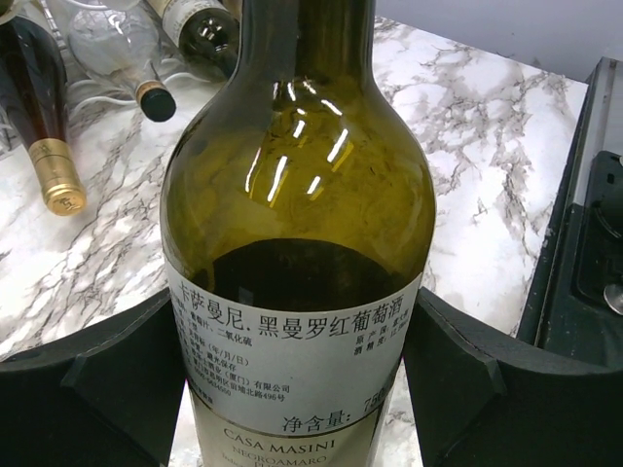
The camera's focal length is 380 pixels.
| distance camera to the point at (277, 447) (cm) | 10.4 |
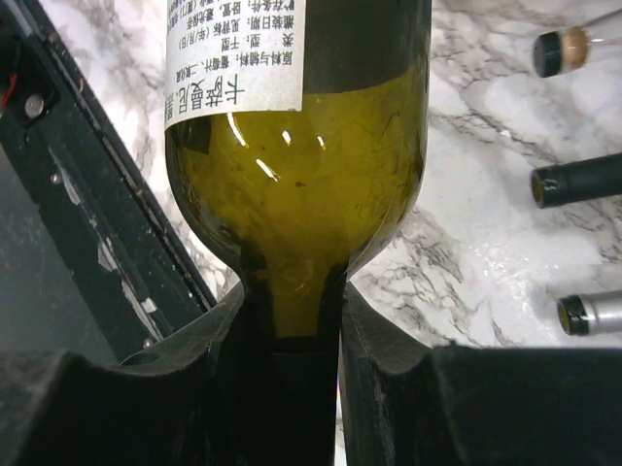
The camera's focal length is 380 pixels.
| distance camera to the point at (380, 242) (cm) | 10.2 |
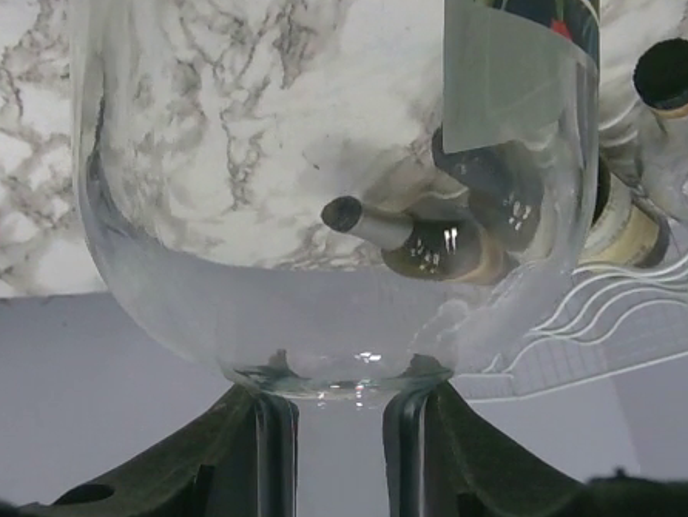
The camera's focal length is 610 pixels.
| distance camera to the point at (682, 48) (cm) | 25.2 |
